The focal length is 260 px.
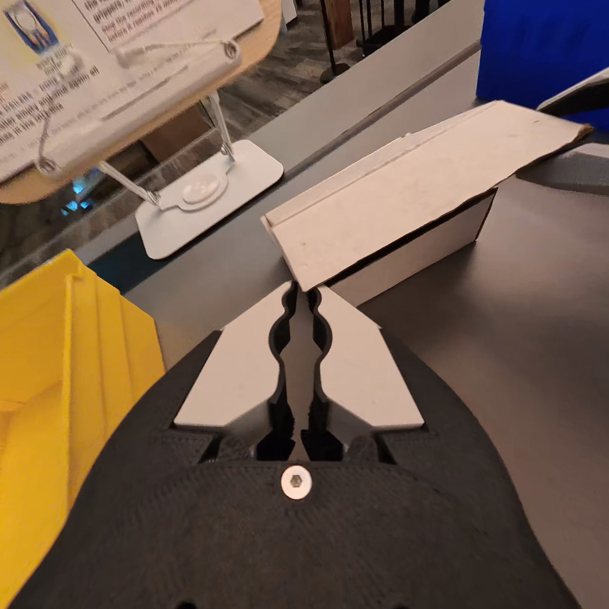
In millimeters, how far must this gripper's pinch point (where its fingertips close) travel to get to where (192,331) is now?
168

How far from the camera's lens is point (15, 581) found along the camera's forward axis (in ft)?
0.636

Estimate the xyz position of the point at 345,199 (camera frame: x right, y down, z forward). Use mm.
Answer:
(23, -58, 142)

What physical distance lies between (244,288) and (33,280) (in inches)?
6.75

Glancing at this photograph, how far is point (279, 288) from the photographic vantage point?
121 millimetres

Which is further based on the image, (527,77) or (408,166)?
(527,77)

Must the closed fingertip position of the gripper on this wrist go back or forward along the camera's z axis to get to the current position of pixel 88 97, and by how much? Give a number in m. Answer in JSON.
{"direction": "forward", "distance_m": 0.066}

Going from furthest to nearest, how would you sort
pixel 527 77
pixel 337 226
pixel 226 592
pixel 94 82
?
1. pixel 527 77
2. pixel 94 82
3. pixel 337 226
4. pixel 226 592

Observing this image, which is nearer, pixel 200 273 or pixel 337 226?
pixel 337 226

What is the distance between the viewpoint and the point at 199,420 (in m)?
0.065

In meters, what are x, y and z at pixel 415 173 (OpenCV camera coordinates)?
(0.059, -0.070, 0.137)

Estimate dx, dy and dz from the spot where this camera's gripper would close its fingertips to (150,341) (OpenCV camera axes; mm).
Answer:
(-154, 51, 103)

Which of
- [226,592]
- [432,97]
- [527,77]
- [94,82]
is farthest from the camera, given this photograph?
[432,97]

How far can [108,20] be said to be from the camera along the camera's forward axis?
0.675 feet

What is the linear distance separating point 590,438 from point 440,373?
79mm

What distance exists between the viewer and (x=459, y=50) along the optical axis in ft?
1.240

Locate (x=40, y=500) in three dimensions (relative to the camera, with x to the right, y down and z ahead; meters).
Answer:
(-0.228, 0.169, 0.220)

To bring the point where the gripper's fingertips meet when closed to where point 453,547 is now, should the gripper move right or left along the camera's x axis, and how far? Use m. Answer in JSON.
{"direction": "right", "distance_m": 0.025}

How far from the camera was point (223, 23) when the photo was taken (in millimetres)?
229

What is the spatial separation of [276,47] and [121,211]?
8.456ft

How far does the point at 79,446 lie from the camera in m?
0.127

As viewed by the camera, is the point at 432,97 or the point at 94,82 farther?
the point at 432,97

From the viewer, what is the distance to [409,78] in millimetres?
383

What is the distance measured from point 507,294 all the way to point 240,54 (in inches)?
12.24

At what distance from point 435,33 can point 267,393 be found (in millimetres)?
637

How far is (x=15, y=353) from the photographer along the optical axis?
24.3 centimetres

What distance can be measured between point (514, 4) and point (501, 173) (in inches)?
9.97
